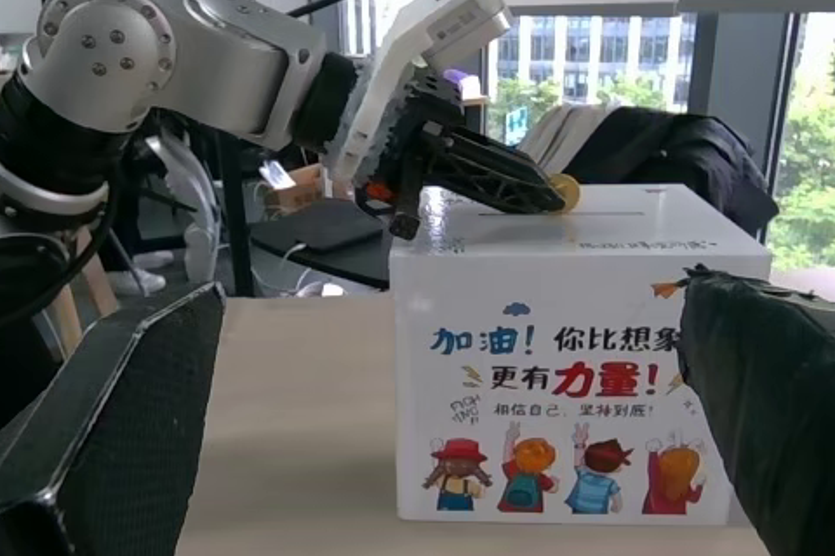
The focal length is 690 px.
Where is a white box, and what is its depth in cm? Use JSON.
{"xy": [536, 322], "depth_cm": 29.3}
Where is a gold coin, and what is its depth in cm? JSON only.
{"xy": [566, 186], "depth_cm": 33.3}
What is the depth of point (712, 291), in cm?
9.3
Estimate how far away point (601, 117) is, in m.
0.870
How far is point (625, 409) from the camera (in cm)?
29.5
